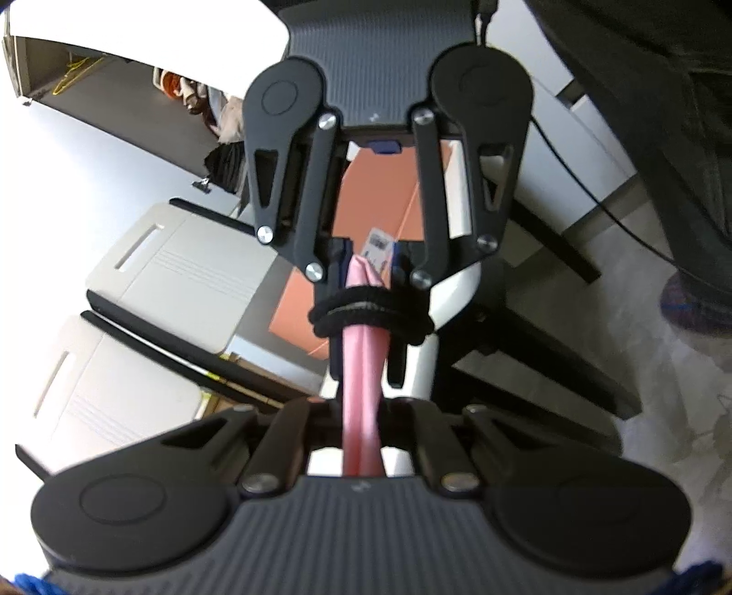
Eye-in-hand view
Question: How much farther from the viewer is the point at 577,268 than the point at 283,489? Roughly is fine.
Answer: approximately 534 mm

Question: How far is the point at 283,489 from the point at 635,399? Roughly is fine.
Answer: approximately 587 mm

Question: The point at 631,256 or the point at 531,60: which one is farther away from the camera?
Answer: the point at 631,256

